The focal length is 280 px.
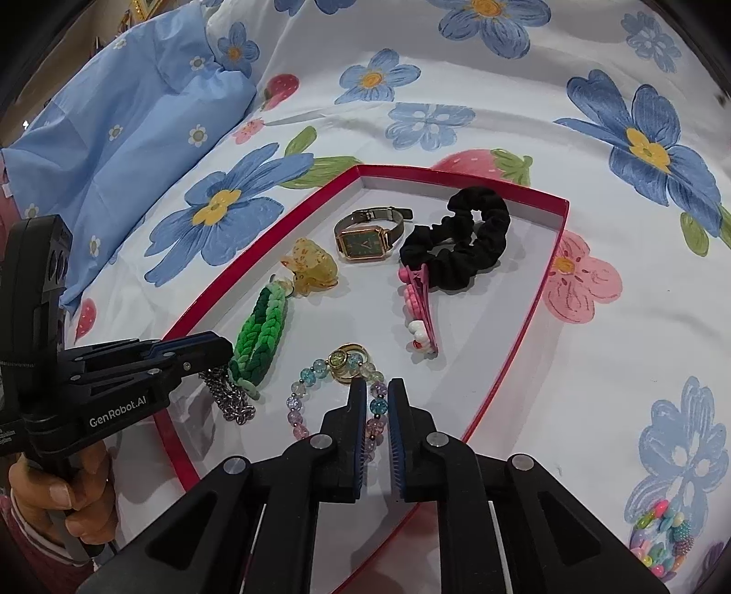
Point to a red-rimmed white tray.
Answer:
[512,345]

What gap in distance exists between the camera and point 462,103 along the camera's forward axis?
0.927 feet

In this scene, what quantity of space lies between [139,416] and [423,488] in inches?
4.62

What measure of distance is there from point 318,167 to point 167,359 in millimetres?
282

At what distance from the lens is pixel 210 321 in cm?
21.0

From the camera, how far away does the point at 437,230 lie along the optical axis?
0.604ft

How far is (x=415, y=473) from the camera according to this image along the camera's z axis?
0.067 metres

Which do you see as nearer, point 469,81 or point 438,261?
point 438,261

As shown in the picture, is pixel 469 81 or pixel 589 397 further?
pixel 469 81

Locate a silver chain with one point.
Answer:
[228, 395]

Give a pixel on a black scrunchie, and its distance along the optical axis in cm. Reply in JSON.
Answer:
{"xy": [461, 244], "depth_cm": 17.1}

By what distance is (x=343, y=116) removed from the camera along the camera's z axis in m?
0.340

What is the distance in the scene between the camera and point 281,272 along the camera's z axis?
0.220 metres

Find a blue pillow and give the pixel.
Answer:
(114,129)

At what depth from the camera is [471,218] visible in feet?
0.609

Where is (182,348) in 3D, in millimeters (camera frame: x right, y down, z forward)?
(-113, 21, 141)

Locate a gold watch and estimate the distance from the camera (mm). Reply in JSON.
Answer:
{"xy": [368, 236], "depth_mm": 198}

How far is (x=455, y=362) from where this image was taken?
0.470 feet

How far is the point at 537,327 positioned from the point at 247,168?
43.1 centimetres

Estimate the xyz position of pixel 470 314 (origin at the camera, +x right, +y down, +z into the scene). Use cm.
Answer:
(5.8, 0.0, 15.8)

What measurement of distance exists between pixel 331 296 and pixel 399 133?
247mm

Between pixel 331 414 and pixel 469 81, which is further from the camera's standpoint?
pixel 469 81

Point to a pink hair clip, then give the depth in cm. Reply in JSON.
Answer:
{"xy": [420, 311], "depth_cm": 15.0}
